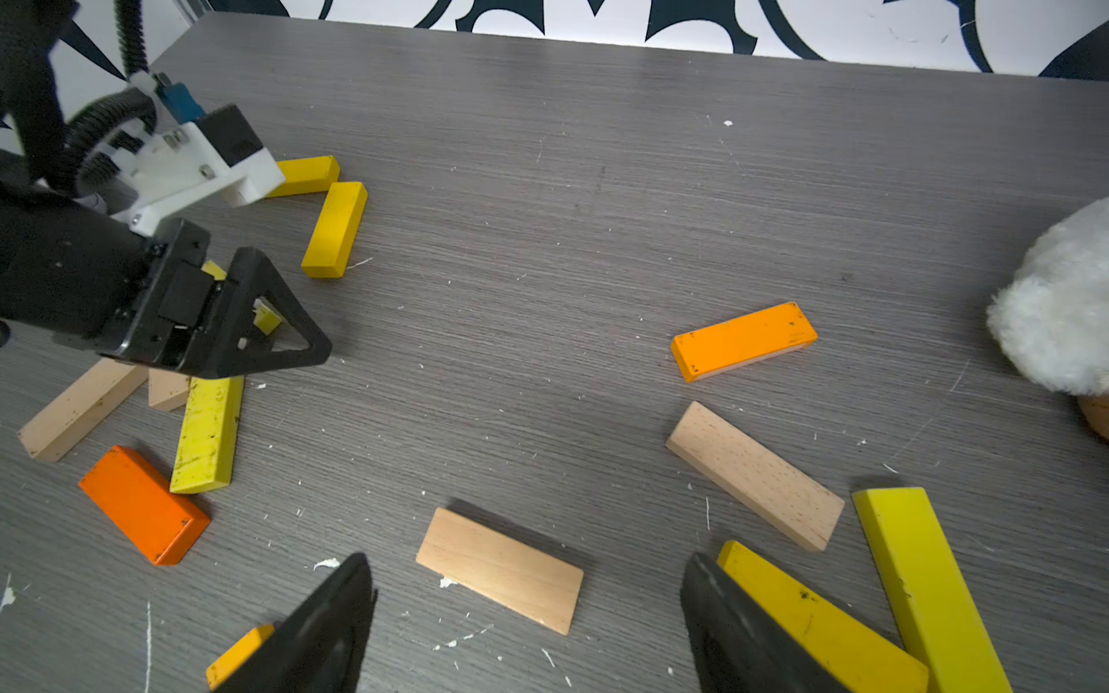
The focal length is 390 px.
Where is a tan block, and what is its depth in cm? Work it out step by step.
Pixel: (498, 570)
Opposite edges: (425, 536), (576, 604)
Span in the image = √((576 - 425)² + (604 - 536)²) = 166 px
Actual span ≈ 8.9 cm
Distance = focal length × actual span / span in the image = 390 × 8.9 / 166 = 20.9 cm
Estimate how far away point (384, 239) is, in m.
0.341
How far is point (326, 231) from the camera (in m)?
0.332
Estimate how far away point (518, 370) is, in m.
0.274
